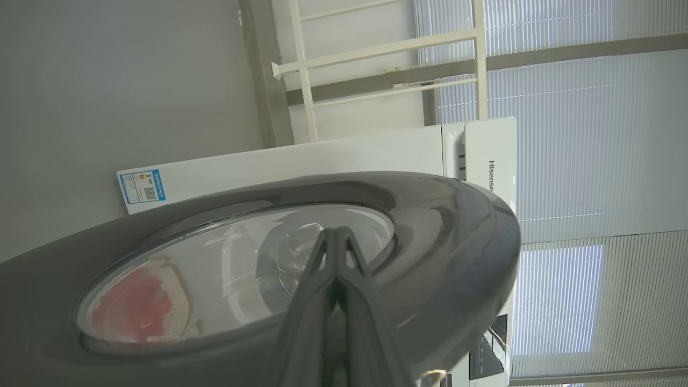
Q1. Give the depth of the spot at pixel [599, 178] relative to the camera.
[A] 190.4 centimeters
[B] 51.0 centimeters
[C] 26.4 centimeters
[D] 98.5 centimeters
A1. D

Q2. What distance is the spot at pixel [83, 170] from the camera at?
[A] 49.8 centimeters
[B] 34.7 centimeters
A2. A

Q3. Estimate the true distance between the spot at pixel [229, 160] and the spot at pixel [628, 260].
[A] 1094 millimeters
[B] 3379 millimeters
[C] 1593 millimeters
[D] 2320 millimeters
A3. C

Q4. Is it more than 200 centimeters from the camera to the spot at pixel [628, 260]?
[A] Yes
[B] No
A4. B

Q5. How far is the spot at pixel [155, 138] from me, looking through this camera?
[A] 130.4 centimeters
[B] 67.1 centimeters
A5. B

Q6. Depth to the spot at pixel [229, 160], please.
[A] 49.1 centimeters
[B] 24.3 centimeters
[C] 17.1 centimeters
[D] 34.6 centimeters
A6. A

